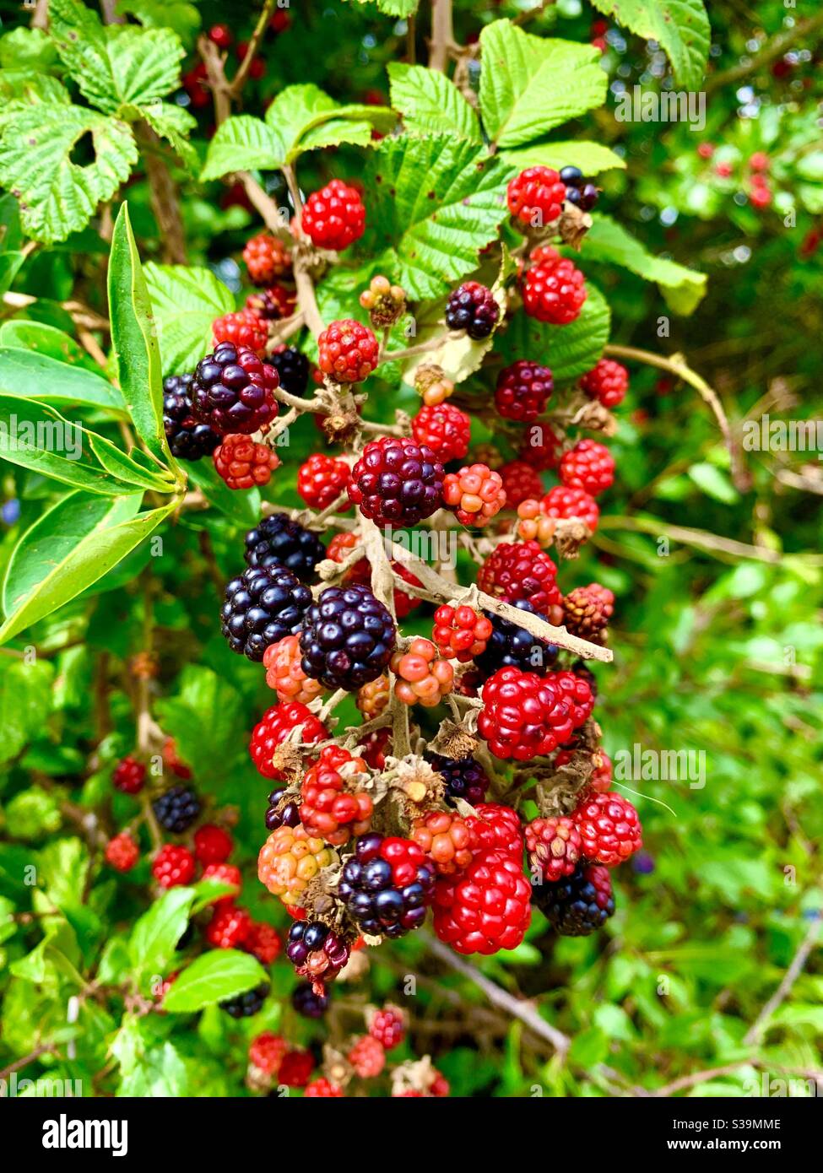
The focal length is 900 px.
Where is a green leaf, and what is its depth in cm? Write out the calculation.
Position in the image: (137, 339)
Endpoints: (122, 205), (162, 463)
Size in the image = sqrt((162 - 122)^2 + (463 - 205)^2) = 261 px
True size: about 5.5 cm
Depth = focal length * true size / size in the image = 900 * 5.5 / 261 = 19.0 cm
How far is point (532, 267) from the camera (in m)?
0.237
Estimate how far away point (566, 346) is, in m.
0.256
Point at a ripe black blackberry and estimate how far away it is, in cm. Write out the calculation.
Position in the image: (387, 884)
Endpoints: (379, 835), (395, 936)
Size in the image = sqrt((395 - 379)^2 + (936 - 835)^2) = 102 px
True size: about 1.9 cm
Depth = focal length * true size / size in the image = 900 * 1.9 / 102 = 16.8 cm
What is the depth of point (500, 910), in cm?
18.0
